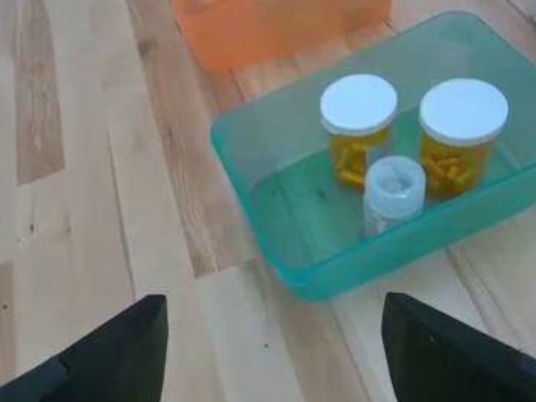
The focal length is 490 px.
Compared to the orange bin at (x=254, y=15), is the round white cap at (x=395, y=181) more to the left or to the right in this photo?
Right.
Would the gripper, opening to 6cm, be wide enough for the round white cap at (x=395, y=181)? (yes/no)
Yes.
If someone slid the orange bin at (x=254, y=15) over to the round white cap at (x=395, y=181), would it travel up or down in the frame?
Down.
